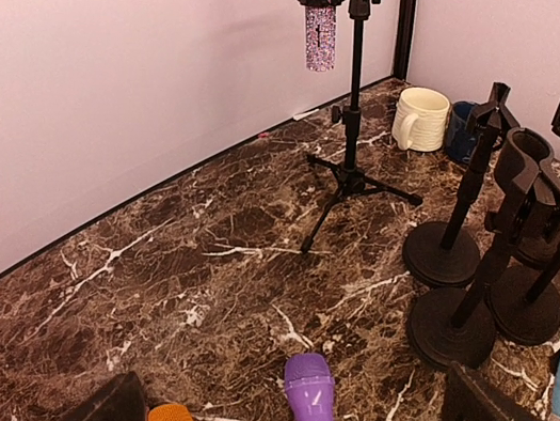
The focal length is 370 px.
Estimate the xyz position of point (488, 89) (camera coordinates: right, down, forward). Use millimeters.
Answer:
(490, -283, 734)

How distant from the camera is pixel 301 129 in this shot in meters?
0.686

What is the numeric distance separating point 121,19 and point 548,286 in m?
0.675

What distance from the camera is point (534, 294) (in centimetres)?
35.7

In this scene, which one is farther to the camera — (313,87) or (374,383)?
(313,87)

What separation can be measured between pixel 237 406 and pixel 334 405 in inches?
3.87

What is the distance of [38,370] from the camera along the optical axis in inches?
13.98

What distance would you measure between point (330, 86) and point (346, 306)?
0.523 m

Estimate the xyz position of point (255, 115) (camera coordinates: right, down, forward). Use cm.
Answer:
(-4.7, -17.9, 68.0)

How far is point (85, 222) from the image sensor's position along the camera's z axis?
0.553 m

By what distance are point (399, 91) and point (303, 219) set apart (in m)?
0.466

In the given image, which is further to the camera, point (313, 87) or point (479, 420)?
point (313, 87)

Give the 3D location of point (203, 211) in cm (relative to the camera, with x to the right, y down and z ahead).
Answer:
(-11.5, 0.1, 54.0)

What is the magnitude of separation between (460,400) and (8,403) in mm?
486

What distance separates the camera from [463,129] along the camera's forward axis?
554 mm

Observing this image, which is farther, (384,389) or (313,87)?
(313,87)

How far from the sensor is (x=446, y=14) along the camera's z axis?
0.719 meters

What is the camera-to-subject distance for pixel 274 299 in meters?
0.428

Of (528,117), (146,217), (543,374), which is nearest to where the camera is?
(543,374)

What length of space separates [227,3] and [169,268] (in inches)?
16.15

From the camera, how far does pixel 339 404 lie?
333mm

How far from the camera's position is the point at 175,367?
1.210ft

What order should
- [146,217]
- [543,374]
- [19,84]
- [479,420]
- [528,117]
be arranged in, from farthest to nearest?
1. [528,117]
2. [146,217]
3. [19,84]
4. [543,374]
5. [479,420]
